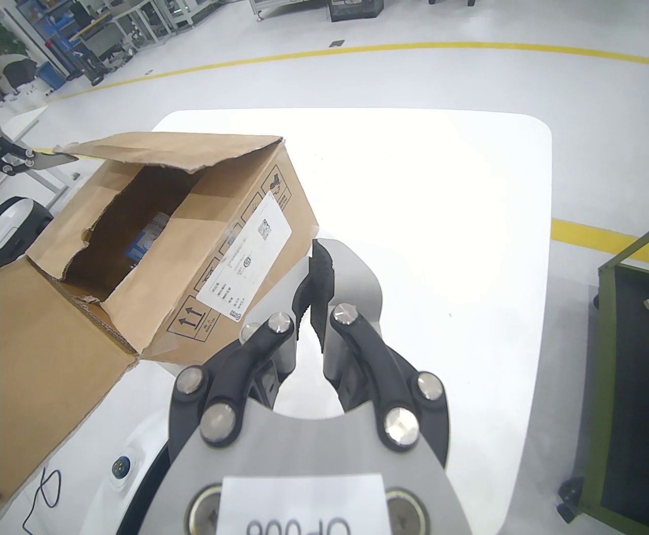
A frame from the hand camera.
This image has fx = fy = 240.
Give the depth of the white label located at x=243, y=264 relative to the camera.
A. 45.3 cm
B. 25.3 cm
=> B. 25.3 cm
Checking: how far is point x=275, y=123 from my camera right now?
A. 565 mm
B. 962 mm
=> A. 565 mm
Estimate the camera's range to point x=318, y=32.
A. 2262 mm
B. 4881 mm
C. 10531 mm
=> A. 2262 mm
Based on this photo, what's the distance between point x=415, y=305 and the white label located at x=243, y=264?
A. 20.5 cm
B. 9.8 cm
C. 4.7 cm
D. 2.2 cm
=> A. 20.5 cm
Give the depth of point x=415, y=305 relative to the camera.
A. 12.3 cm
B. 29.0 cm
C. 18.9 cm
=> B. 29.0 cm
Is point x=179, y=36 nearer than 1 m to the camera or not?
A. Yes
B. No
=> B. No
